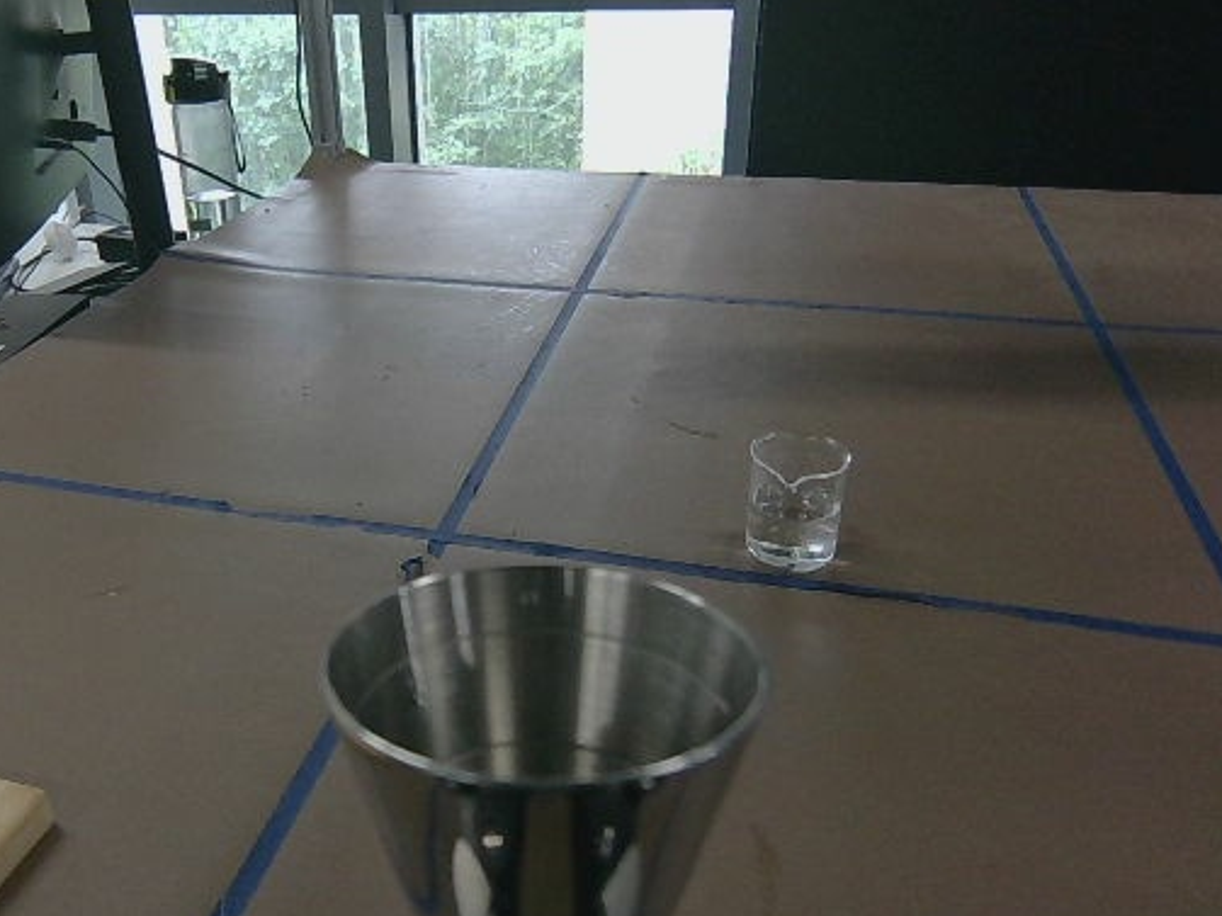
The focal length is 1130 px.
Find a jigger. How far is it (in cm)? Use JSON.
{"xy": [545, 854], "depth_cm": 16.1}
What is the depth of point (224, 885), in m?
0.417
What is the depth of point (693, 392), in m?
0.778
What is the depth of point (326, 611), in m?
0.566
